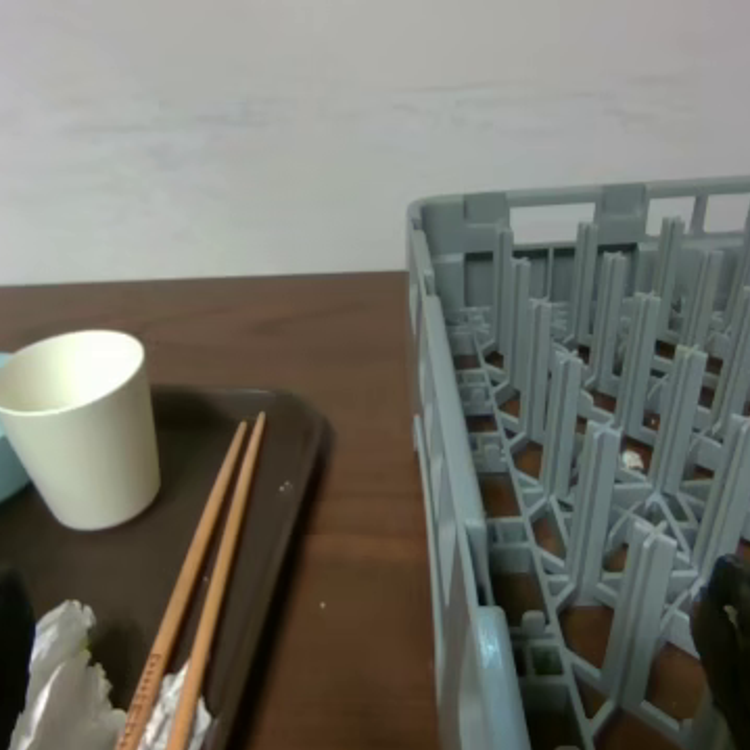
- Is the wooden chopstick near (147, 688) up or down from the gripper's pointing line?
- Go down.
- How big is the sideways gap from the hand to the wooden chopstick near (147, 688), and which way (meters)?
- Looks like 0.081 m left.
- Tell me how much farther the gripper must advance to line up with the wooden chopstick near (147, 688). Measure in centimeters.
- About 11.5 cm along the axis.
